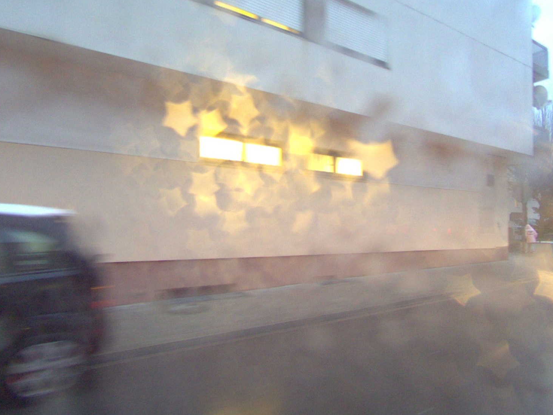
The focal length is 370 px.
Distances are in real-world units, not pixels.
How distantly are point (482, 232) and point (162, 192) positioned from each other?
11.4 m

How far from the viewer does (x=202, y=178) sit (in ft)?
24.2

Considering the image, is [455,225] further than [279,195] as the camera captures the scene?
Yes

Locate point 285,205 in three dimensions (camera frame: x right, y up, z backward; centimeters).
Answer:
(21, 5, -856)

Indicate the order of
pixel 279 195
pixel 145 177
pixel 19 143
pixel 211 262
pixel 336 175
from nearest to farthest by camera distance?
1. pixel 19 143
2. pixel 145 177
3. pixel 211 262
4. pixel 279 195
5. pixel 336 175

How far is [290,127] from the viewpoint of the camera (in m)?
8.70

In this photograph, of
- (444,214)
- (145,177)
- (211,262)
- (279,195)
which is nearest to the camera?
(145,177)

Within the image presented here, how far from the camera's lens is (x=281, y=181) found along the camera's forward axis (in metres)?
8.52

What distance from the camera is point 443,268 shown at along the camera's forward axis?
10.9m

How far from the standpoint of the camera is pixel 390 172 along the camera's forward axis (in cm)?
1074

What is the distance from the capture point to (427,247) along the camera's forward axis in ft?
38.3

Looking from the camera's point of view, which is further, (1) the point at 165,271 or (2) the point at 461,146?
(2) the point at 461,146

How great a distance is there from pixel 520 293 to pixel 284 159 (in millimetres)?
5521

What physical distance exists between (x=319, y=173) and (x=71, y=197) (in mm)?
5496

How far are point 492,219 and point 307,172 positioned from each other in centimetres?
867

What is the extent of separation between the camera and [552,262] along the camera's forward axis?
1278 cm

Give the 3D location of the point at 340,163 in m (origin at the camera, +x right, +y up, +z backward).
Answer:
(1.65, 1.09, -9.69)

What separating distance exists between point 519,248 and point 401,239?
998 centimetres

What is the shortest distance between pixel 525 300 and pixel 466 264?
5335 millimetres

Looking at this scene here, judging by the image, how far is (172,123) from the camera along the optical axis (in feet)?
23.3

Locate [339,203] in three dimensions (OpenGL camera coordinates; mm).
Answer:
(1601, 101, -9558)

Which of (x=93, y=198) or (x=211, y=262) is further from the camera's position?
(x=211, y=262)

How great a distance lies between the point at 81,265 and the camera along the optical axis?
3284mm
